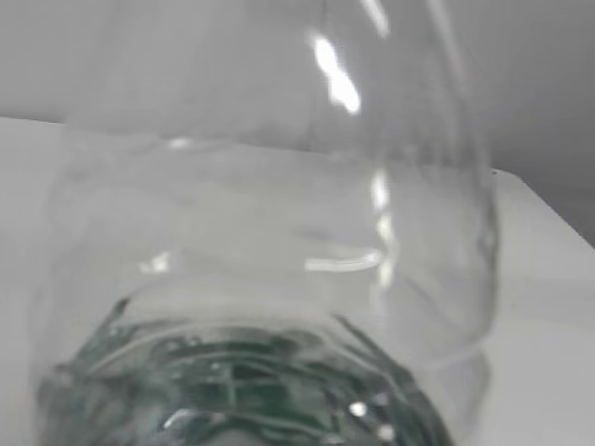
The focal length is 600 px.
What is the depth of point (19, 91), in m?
0.595
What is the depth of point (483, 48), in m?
0.478
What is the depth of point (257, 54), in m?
0.500
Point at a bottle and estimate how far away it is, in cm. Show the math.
Location: (264, 310)
Edge pixels: (41, 294), (493, 294)
Size in pixels = 493 - 41 = 452 px
Actual size ≈ 23.2 cm
Distance = focal length * actual size / size in pixels = 600 * 23.2 / 452 = 30.8 cm
